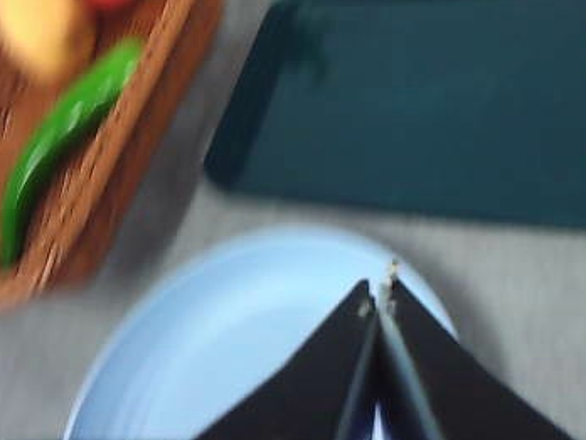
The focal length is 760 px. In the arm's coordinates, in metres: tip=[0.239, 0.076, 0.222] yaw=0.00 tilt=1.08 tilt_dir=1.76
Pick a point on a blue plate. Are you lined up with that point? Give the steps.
Blue plate: pixel (216, 341)
Spot straight below the gripper: below the image
Gap right in the image ~ -0.161 m
Gap up in the image ~ 0.115 m
Image right, in the arm's axes = (cos(yaw), sin(yaw)) = (cos(0.00), sin(0.00)) = (1.000, 0.000)
Image up, in the arm's axes = (-sin(yaw), cos(yaw)) = (0.000, 1.000)
Move = gap right * image right + gap up * image up = -0.161 * (1.000, 0.000) + 0.115 * (0.000, 1.000) = (-0.161, 0.115) m
Goal = tip + move = (0.239, 0.076) + (-0.161, 0.115) = (0.078, 0.191) m
Length of the move = sqrt((-0.161)**2 + 0.115**2) = 0.198 m
Lined up (within 0.02 m)? 0.198 >= 0.02, so no
